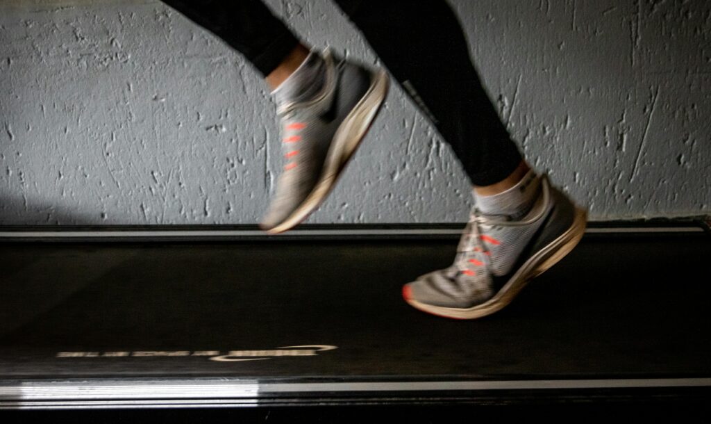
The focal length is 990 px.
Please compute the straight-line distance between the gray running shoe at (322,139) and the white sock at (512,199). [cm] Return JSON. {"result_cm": 29}
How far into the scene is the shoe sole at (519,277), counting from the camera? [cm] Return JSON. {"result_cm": 149}
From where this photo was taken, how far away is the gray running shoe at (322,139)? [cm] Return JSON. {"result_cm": 136}
